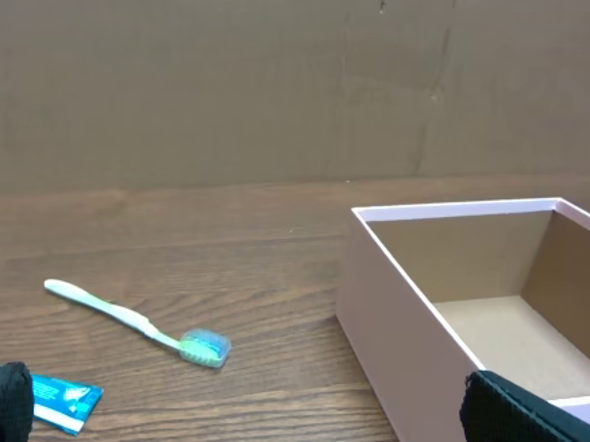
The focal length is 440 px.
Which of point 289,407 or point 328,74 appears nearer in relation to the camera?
point 289,407

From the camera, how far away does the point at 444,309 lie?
16.01 inches

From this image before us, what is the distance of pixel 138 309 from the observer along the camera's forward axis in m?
0.370

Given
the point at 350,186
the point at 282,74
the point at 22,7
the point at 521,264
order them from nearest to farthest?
the point at 521,264 < the point at 22,7 < the point at 282,74 < the point at 350,186

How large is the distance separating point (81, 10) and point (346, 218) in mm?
391

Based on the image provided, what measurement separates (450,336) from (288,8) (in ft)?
1.474

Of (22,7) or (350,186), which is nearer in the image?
(22,7)

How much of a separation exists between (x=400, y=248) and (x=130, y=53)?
1.260 ft

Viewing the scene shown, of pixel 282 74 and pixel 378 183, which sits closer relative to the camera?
pixel 282 74

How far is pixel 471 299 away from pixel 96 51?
1.595ft

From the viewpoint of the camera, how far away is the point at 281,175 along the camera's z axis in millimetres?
638

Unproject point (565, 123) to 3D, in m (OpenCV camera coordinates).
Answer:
(0.415, -0.151, 0.721)

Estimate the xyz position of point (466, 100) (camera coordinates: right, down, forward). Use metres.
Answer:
(0.244, -0.173, 0.658)

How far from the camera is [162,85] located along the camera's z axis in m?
0.534

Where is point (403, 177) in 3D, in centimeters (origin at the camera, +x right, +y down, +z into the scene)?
(16.3, -6.7, 69.4)

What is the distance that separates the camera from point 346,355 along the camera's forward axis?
346 millimetres

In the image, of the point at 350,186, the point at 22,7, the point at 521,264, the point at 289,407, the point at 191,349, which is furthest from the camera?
the point at 350,186

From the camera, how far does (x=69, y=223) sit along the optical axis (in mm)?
491

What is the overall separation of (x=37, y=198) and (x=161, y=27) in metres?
0.269

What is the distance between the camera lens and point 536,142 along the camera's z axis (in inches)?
28.53

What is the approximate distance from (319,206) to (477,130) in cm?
28.8

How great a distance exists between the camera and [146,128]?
0.554 meters

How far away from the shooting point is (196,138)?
0.578 m
